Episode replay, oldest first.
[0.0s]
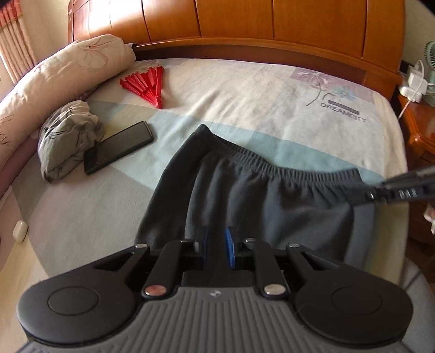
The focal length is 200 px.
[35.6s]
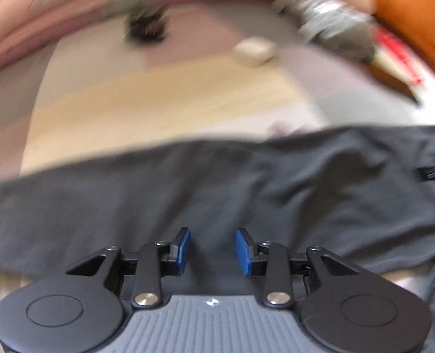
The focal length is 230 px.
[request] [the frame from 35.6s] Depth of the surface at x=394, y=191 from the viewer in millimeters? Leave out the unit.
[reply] 223
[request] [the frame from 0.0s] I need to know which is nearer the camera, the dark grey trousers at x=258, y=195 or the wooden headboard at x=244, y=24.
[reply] dark grey trousers
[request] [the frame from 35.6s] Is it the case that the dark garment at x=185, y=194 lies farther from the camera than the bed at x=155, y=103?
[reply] No
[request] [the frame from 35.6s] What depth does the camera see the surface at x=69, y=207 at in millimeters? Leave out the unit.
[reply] 173
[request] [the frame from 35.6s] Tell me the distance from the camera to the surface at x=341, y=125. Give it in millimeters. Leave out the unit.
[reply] 263
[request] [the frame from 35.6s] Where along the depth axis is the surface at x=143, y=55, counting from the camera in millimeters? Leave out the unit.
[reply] 323
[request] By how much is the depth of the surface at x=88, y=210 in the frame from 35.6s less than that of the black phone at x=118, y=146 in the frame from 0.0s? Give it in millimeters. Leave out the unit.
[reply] 202
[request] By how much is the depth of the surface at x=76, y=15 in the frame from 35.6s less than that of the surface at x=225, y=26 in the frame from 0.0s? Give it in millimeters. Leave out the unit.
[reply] 170
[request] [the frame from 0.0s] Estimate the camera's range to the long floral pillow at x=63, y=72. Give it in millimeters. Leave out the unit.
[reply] 457
